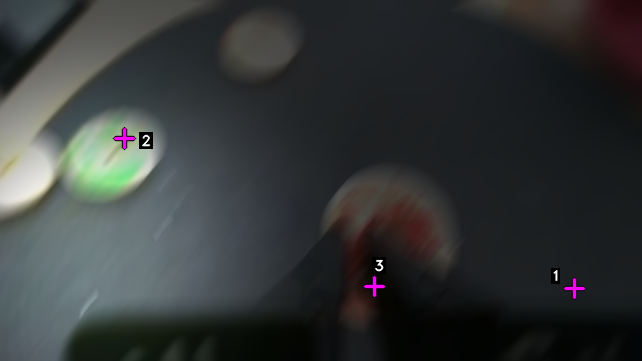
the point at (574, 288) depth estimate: 14.7 centimetres
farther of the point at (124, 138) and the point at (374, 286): The point at (124, 138)
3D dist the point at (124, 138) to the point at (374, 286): 18.2 centimetres
